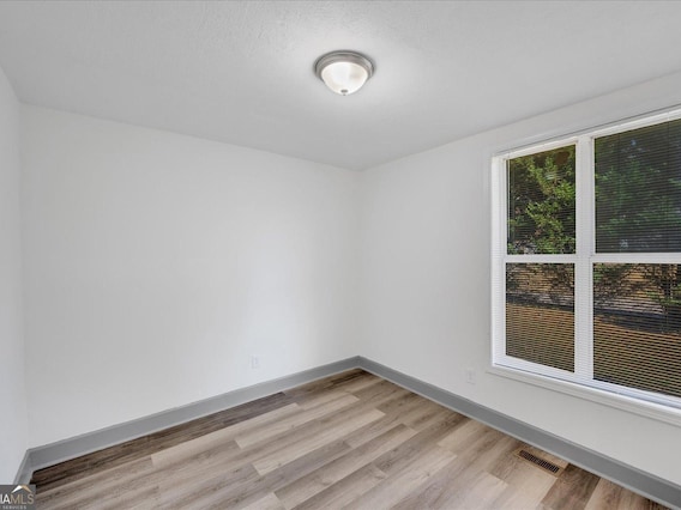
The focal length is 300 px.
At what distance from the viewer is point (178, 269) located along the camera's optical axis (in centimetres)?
266

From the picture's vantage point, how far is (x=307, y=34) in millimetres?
1442

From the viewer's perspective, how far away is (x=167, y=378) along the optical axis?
8.54 feet

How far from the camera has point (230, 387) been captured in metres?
2.93

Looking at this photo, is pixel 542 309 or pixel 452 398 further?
pixel 452 398

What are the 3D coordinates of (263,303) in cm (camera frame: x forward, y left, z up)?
(317, 80, -50)

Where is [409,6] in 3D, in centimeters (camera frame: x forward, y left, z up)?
(128, -29, 105)

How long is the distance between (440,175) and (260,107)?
1.77 metres

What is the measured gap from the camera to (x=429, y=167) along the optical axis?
10.1ft

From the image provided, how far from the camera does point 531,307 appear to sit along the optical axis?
8.08ft

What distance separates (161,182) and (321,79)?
1669 mm

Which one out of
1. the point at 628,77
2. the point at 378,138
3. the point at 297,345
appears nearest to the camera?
the point at 628,77

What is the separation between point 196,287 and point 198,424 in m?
1.18

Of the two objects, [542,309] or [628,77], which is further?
[542,309]

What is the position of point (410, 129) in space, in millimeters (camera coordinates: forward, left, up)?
(2588, -601, 1069)

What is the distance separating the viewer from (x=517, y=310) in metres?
2.55

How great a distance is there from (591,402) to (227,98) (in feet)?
10.6

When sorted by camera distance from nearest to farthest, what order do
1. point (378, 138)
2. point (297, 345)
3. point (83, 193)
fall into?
point (83, 193) → point (378, 138) → point (297, 345)

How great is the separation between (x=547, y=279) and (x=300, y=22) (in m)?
2.40

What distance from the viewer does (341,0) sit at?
125cm

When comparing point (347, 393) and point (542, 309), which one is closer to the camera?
point (542, 309)

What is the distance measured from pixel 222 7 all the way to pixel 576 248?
2.59 metres

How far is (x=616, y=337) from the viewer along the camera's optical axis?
2.03 meters
